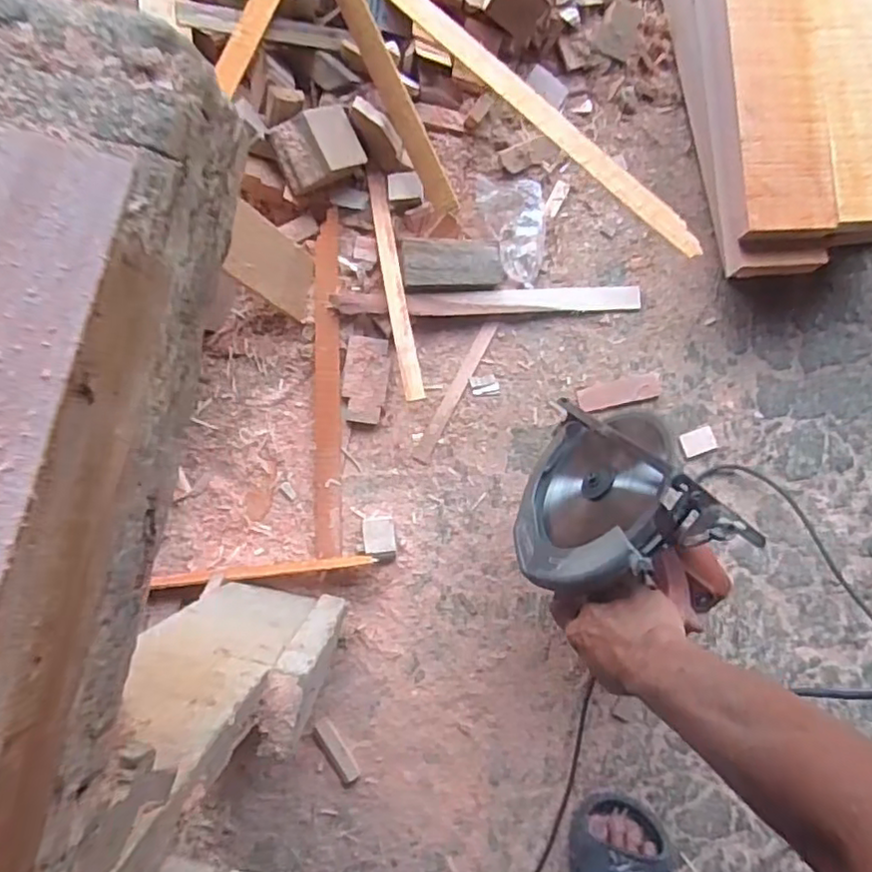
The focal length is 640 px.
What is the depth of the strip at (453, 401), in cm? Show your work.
Edge pixels: (490, 322), (418, 461)
Actual size ≈ 21.0 cm
Apparent size = √((490 − 418)² + (461 − 322)²) = 157 px
Distance = focal length × actual size / apparent size = 640 × 21.0 / 157 = 85.6 cm
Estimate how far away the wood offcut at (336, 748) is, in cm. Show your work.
Edge pixels: (317, 721), (356, 783)
Actual size ≈ 9.1 cm
Apparent size = √((356 − 317)² + (783 − 721)²) = 73 px
Distance = focal length × actual size / apparent size = 640 × 9.1 / 73 = 79.8 cm
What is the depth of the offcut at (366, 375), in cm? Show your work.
Edge pixels: (371, 337), (358, 424)
Actual size ≈ 11.6 cm
Apparent size = √((371 − 358)² + (424 − 337)²) = 88 px
Distance = focal length × actual size / apparent size = 640 × 11.6 / 88 = 84.4 cm
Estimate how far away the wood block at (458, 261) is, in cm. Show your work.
Edge pixels: (400, 264), (502, 266)
Actual size ≈ 13.4 cm
Apparent size = √((502 − 400)² + (266 − 264)²) = 102 px
Distance = focal length × actual size / apparent size = 640 × 13.4 / 102 = 84.1 cm
